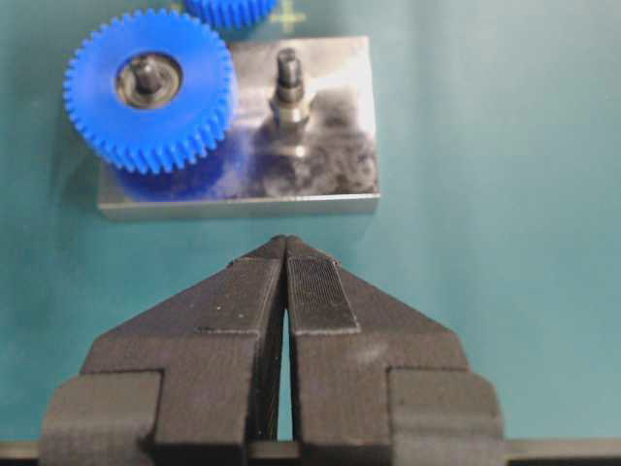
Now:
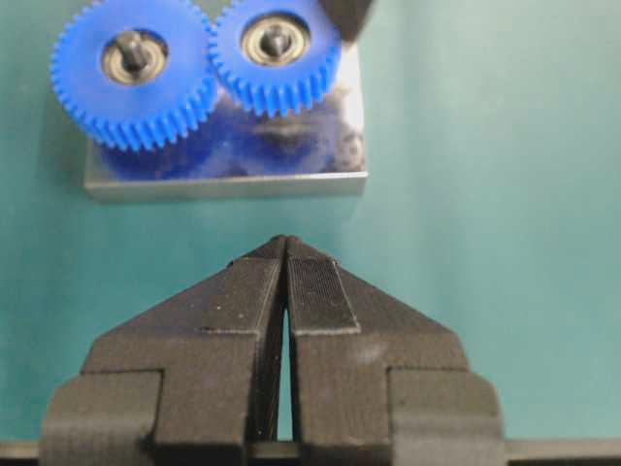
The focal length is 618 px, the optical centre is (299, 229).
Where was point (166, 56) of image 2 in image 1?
[181, 80]
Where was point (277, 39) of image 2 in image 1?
[291, 63]
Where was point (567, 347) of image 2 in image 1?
[581, 368]
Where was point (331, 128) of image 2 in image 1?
[343, 149]
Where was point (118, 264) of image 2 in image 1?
[132, 284]
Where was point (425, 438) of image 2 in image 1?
on the gripper
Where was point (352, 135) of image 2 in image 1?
[365, 156]
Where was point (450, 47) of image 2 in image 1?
[462, 63]
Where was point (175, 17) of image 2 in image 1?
[188, 39]
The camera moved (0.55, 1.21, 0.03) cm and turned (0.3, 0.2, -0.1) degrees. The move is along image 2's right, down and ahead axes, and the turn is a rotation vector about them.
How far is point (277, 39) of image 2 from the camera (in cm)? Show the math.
Match in image 1: (291, 63)
Lens distortion: small
Corrected for the turn = (291, 63) rotated by (-0.3, -0.2, 0.1) degrees = (289, 66)
Parallax in y = 66 - 39 = 27 px
Pixels from centre = 66 - 229 = -163 px
Depth = (focal length * move down - pixels from centre * move ahead) / parallax = (618 * 1.21 - (-163) * 0.03) / 27 = (747.78 - (-4.89)) / 27 = 752.67 / 27 = 27.9 cm
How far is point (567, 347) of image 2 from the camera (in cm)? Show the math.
Match in image 1: (581, 368)
Lens distortion: small
Corrected for the turn = (581, 368) rotated by (-0.3, -0.2, 0.1) degrees = (578, 372)
Parallax in y = 372 - 347 = 25 px
Pixels from centre = 372 - 229 = 143 px
Depth = (focal length * move down - pixels from centre * move ahead) / parallax = (618 * 1.21 - 143 * 0.03) / 25 = (747.78 - 4.29) / 25 = 743.49 / 25 = 29.7 cm
